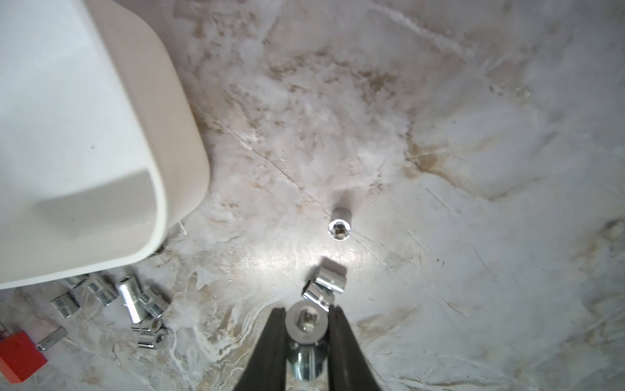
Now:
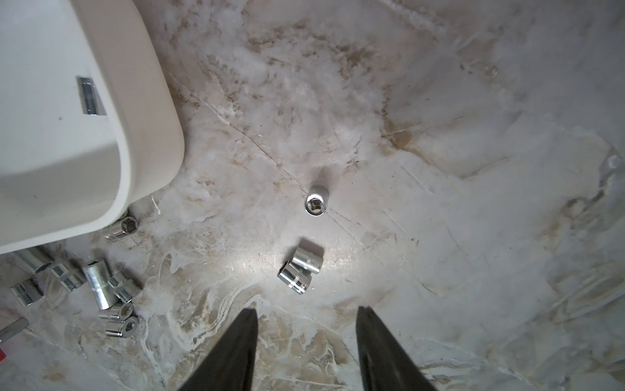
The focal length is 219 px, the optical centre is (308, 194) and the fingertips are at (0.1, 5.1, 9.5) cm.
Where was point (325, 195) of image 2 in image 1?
[348, 217]
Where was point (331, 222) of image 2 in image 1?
[354, 243]
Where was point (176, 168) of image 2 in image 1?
[202, 194]
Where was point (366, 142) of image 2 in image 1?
[390, 165]
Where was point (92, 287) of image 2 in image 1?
[124, 302]
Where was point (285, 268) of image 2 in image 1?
[309, 289]
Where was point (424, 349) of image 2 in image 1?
[450, 366]
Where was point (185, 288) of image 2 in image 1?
[210, 304]
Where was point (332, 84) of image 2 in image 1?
[355, 109]
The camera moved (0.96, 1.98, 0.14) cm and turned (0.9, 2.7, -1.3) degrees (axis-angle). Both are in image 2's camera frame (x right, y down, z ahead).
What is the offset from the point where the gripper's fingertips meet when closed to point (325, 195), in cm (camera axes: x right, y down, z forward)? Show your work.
In image 1: (348, 217)
Lens distortion: small
Without the rotation = (348, 217) rotated by (-0.9, -2.7, 1.3) degrees = (337, 221)
Disparity in y = 221 − 195 = 26 px
Pixels from centre = 221 − 194 = 27 px
Depth = (focal length × move down − pixels from centre × move ahead) / disparity = (219 × 1.98 − 27 × 0.14) / 26 = (433.62 − 3.78) / 26 = 429.84 / 26 = 16.5 cm
Right of the camera = (x − centre x) × depth / focal length = (325 − 308) × 16.5 / 219 = 1.3 cm
Down from the camera = (y − centre y) × depth / focal length = (195 − 194) × 16.5 / 219 = 0.1 cm
From the fingertips = (right, down, depth) − fingertips = (1.3, 0.1, 16.5) − (0.1, 5.1, 9.5) = (1.2, -5.0, 7.0) cm
Would the fingertips close on that exact spot? no
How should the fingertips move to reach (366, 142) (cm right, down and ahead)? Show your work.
In image 1: (390, 165)
Lens distortion: small
Without the rotation = (390, 165) rotated by (-0.9, -2.7, 1.3) degrees = (379, 171)
Disparity in y = 171 − 142 = 29 px
Pixels from centre = 171 − 194 = -23 px
Depth = (focal length × move down − pixels from centre × move ahead) / disparity = (219 × 1.98 − (-23) × 0.14) / 29 = (433.62 − (-3.22)) / 29 = 436.84 / 29 = 15.1 cm
Right of the camera ≈ 4.0 cm
Down from the camera ≈ -3.3 cm
From the fingertips = (right, down, depth) − fingertips = (4.0, -3.3, 15.1) − (0.1, 5.1, 9.5) = (3.9, -8.4, 5.6) cm
Would the fingertips close on that exact spot? no
